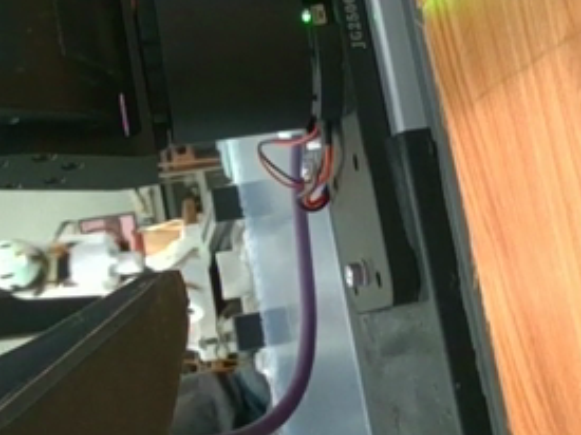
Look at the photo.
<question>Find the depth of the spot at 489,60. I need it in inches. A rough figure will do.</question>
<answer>8 inches.</answer>
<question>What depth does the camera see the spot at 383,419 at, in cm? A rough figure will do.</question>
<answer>36 centimeters or so.</answer>
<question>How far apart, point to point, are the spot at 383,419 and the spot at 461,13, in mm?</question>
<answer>The distance is about 195 millimeters.</answer>
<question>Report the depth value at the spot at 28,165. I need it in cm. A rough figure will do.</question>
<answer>Close to 29 centimeters.</answer>
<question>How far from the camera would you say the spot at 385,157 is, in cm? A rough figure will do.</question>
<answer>Around 29 centimeters.</answer>
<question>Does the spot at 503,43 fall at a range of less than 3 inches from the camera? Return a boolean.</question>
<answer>false</answer>
